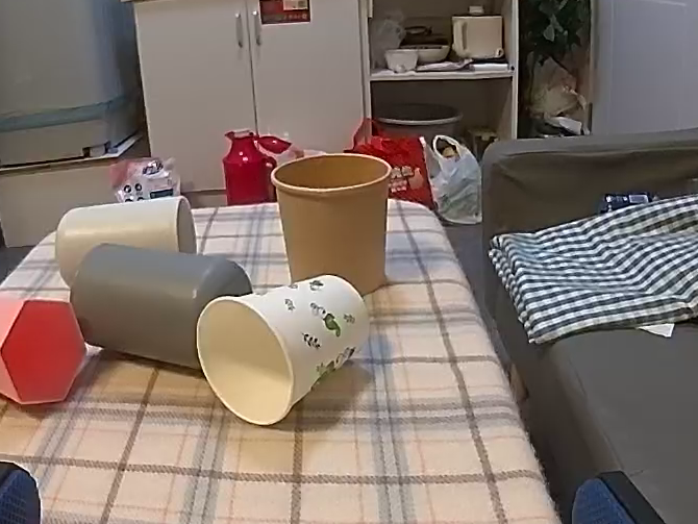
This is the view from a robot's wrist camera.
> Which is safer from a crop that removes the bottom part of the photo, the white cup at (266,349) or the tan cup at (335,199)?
the tan cup
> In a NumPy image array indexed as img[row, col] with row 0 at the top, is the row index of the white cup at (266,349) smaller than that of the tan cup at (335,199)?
no
